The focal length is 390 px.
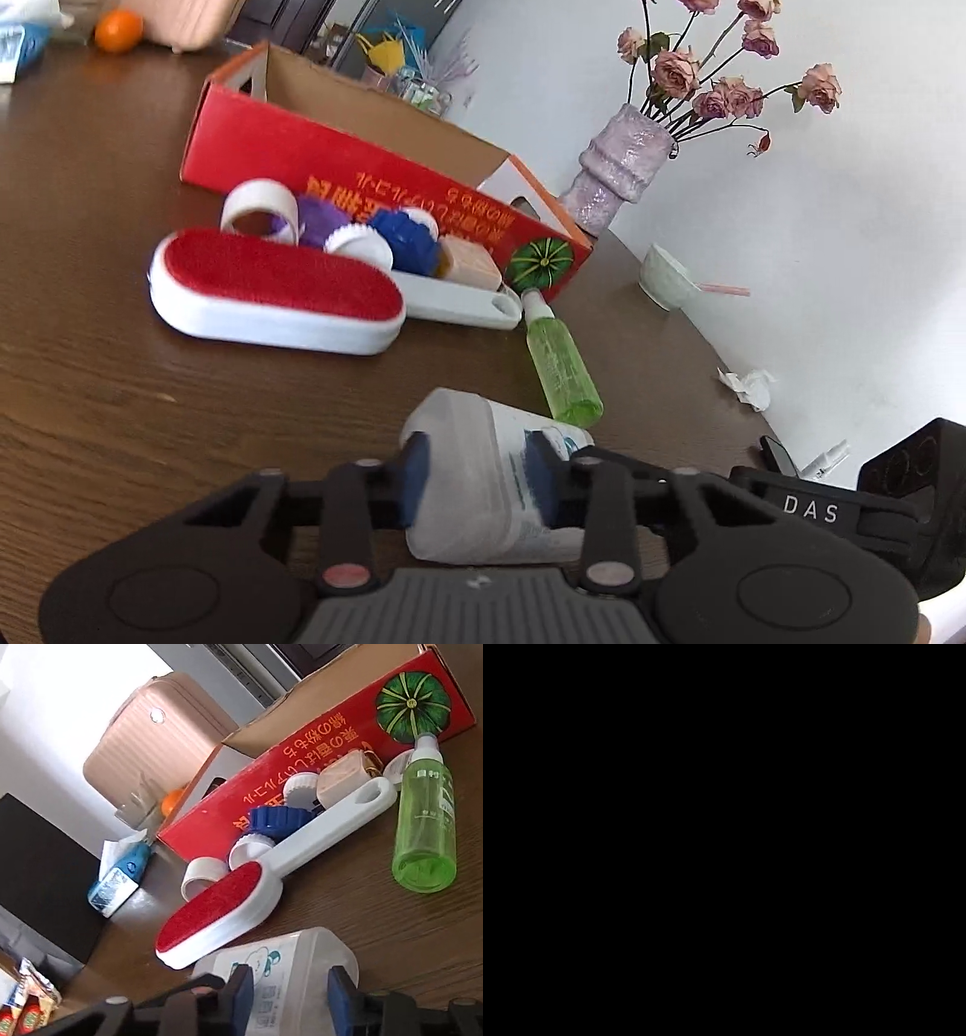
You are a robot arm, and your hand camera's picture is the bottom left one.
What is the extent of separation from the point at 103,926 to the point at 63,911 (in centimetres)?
7.9

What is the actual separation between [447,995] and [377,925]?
6.3 centimetres

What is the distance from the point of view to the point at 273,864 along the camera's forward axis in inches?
11.08

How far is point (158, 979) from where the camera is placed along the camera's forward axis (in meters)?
0.346

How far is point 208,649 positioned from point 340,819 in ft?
11.815

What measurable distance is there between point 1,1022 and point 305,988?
70.9 centimetres

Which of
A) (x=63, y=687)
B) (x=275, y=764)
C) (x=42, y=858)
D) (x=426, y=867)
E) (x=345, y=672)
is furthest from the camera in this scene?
(x=63, y=687)

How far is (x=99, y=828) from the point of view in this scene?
3985mm

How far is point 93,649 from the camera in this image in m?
2.739

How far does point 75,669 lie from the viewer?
288.0 centimetres

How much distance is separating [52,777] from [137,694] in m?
3.493

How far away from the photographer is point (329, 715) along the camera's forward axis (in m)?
0.280

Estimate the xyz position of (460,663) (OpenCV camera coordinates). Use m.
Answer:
(0.229, -0.202, 0.349)

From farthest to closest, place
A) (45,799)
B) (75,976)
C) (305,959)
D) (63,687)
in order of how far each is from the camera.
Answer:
(45,799), (63,687), (75,976), (305,959)

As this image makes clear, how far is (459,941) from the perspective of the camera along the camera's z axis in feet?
0.478

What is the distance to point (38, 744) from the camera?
3460mm

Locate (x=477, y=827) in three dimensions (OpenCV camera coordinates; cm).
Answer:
(12.5, -1.0, 18.3)

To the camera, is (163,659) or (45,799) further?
(45,799)

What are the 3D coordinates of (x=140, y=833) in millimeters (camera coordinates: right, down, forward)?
(-191, -14, 726)

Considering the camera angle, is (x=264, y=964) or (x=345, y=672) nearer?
(x=264, y=964)

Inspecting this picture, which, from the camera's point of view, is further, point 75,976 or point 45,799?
point 45,799

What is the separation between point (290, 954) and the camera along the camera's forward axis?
14.0 centimetres

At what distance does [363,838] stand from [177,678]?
611 mm
